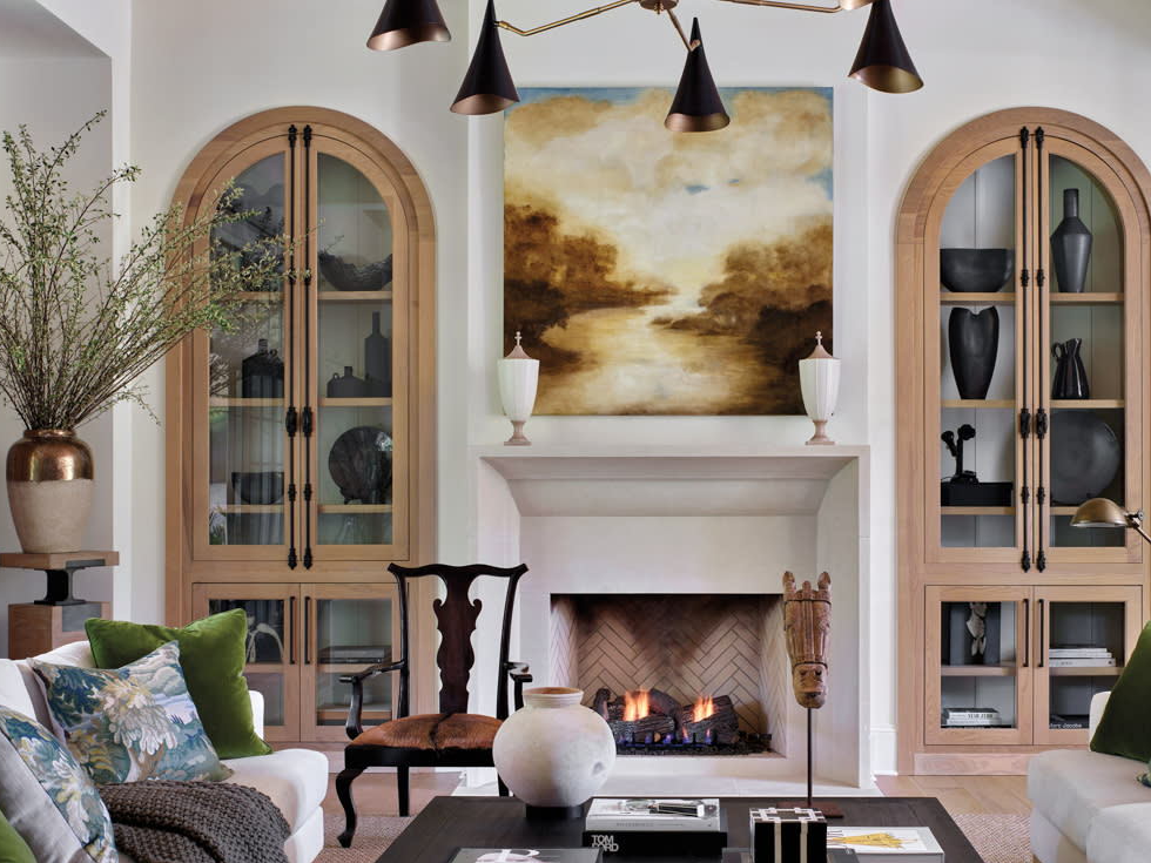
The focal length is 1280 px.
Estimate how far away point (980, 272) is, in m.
5.31
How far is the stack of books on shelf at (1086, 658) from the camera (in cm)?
537.5
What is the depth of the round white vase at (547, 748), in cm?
295.3
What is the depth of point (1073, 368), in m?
5.33
